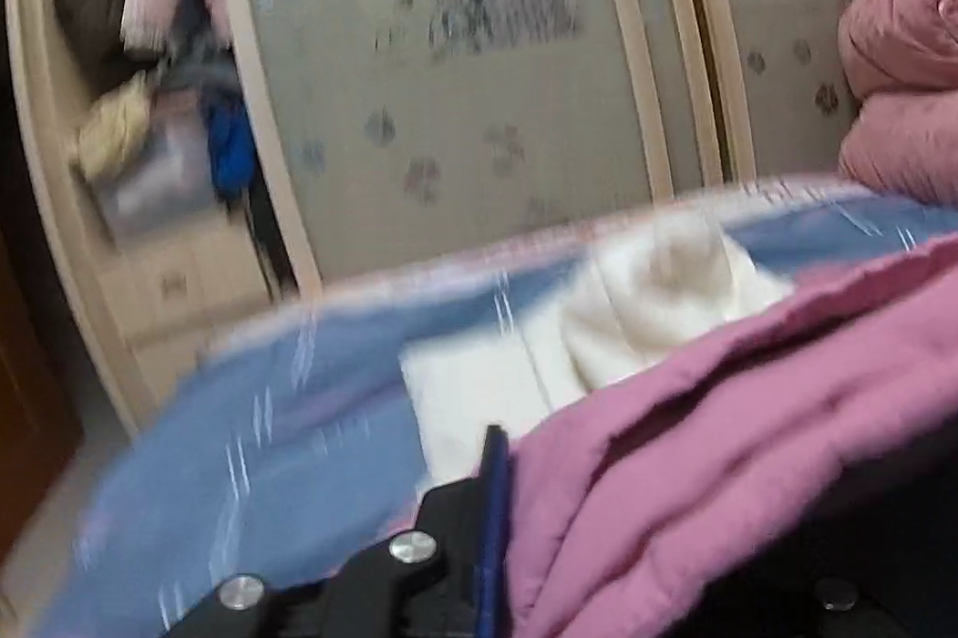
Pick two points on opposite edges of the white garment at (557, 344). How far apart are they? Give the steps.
Physical span ≈ 29.9 cm
Edge pixels: (418, 422), (736, 244)
Apparent span = sqrt((736 - 418)^2 + (422 - 244)^2) = 364 px
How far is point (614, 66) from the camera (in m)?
1.065
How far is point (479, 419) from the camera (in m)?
0.413
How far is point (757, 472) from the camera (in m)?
0.068
